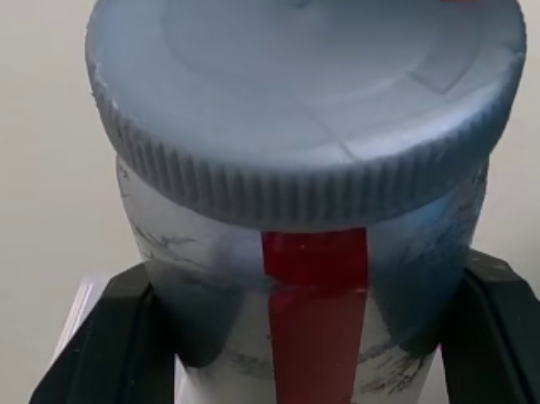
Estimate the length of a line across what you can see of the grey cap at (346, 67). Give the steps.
True size ≈ 4.7 cm
Endpoints: (88, 67), (522, 67)
Size in pixels = 522 − 88 = 434 px
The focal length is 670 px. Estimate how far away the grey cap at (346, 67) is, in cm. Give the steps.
Depth = focal length × true size ÷ size in pixels = 670 × 4.7 ÷ 434 = 7.3 cm
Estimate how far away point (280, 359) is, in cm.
9.3
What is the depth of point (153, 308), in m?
0.103
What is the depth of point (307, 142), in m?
0.066
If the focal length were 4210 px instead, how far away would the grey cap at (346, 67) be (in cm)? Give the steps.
Depth = focal length × true size ÷ size in pixels = 4210 × 4.7 ÷ 434 = 45.6 cm
